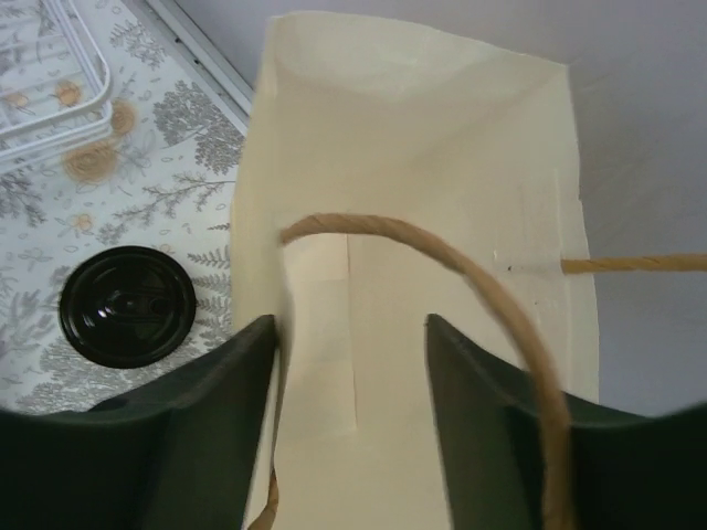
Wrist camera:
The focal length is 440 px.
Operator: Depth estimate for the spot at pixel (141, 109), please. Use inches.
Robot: The spot at pixel (141, 109) is at a depth of 14.5 inches.
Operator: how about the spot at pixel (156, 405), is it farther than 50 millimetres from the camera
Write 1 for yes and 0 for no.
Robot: 1
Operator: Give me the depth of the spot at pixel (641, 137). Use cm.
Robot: The camera sees the spot at pixel (641, 137) at a depth of 17.4 centimetres.
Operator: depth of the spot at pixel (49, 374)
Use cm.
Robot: Along the camera's viewing axis, the spot at pixel (49, 374) is 33.8 centimetres out.
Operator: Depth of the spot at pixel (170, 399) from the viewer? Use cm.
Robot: The camera sees the spot at pixel (170, 399) at a depth of 7.7 centimetres.
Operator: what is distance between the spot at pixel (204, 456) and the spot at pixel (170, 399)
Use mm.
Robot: The spot at pixel (170, 399) lies at a distance from the spot at pixel (204, 456) of about 14 millimetres.
